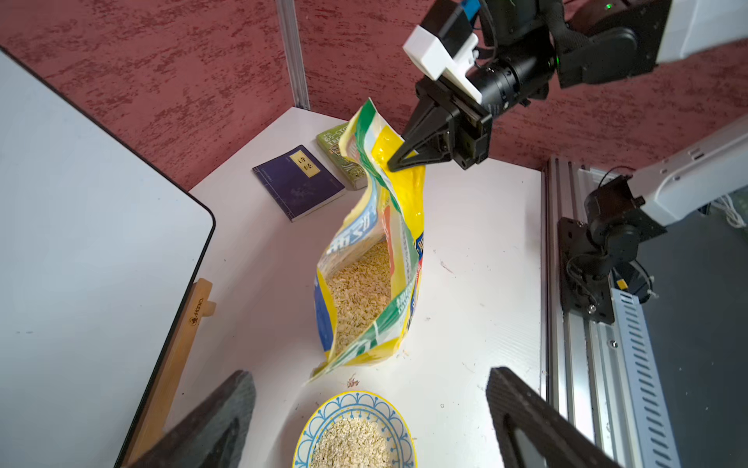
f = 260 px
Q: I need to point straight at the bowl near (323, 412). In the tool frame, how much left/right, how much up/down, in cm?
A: 5.2 cm left and 20.6 cm down
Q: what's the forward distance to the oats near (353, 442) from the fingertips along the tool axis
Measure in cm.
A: 9.3 cm
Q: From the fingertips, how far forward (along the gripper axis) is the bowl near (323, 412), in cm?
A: 11.0 cm
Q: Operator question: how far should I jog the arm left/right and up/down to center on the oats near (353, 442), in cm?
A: 1.9 cm left and 22.9 cm down
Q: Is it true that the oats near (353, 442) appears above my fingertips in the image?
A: no
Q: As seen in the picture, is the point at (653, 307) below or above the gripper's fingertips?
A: above
